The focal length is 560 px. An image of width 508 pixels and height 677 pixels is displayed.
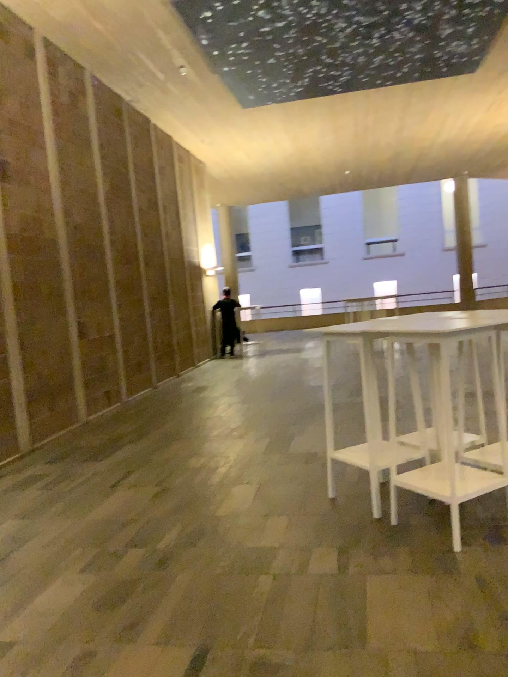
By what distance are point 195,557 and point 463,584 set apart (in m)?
1.40

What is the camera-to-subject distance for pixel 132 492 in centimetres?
435

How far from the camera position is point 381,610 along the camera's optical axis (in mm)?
2459

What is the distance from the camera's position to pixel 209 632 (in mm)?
2436

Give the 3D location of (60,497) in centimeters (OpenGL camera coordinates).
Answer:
(-149, -129, -438)

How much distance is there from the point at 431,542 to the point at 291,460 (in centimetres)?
180

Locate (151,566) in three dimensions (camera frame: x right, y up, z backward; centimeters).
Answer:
(-56, -129, -309)

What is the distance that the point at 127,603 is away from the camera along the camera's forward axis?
107 inches

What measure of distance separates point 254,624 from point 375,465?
53.7 inches

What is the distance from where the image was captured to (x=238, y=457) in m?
4.97

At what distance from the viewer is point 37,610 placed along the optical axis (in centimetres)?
274

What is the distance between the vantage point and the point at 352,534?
129 inches

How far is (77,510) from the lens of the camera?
160 inches

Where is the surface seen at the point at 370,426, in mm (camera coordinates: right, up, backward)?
(806, -650, -3855)

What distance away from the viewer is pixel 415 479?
3309 millimetres
